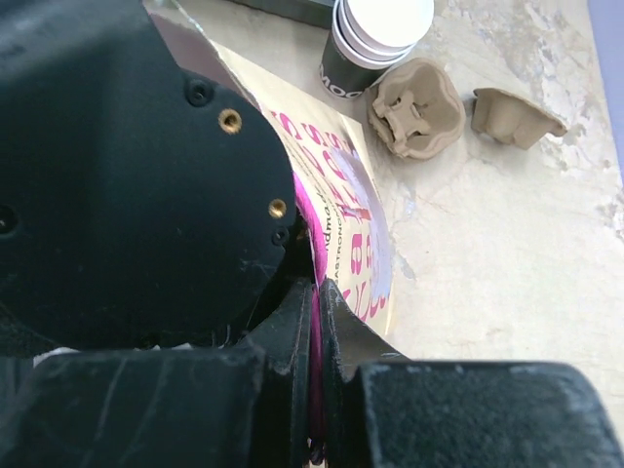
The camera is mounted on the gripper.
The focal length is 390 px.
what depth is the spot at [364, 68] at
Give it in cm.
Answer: 38.8
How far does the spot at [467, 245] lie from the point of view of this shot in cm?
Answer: 49.2
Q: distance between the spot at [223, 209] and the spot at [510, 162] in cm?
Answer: 53.6
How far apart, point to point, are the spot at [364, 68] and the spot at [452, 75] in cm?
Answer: 19.4
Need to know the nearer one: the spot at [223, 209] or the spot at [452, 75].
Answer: spot at [223, 209]
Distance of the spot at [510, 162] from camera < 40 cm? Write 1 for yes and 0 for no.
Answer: 0
